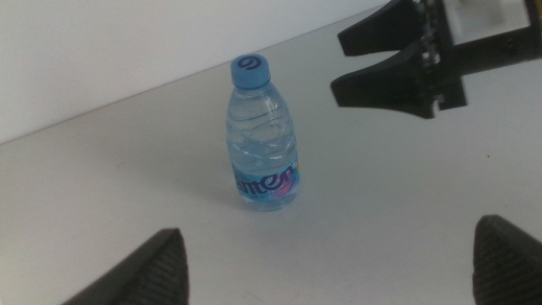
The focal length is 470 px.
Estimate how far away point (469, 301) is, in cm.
39.3
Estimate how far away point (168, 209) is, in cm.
48.5
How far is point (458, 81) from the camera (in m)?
0.298
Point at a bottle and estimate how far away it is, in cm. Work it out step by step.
Position in the image: (265, 135)
Edges: (226, 134), (294, 128)
Span in the image = sqrt((294 - 226)^2 + (134 - 128)^2) = 68 px
True span ≈ 6.1 cm
Depth = focal length * true span / span in the image = 470 * 6.1 / 68 = 42.2 cm
